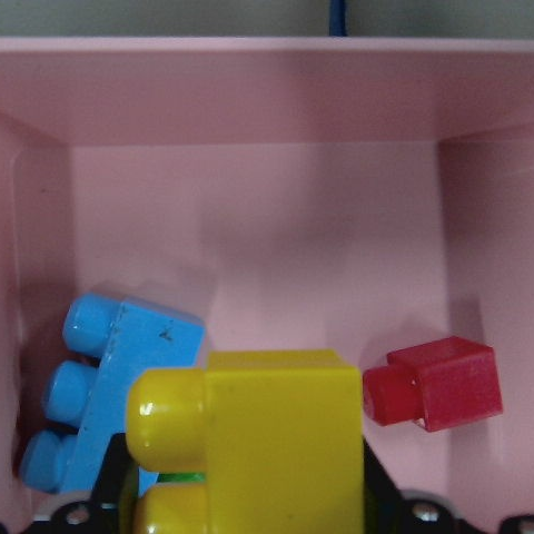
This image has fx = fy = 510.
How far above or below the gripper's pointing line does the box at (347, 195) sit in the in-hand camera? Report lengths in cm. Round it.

up by 8

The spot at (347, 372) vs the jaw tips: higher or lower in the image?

higher

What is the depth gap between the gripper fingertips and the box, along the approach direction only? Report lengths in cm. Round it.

10

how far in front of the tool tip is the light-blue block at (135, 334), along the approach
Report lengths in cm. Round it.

5

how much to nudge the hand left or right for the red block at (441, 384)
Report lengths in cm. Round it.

right by 9

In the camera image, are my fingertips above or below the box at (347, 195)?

below

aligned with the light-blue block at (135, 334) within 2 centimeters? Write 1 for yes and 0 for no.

0

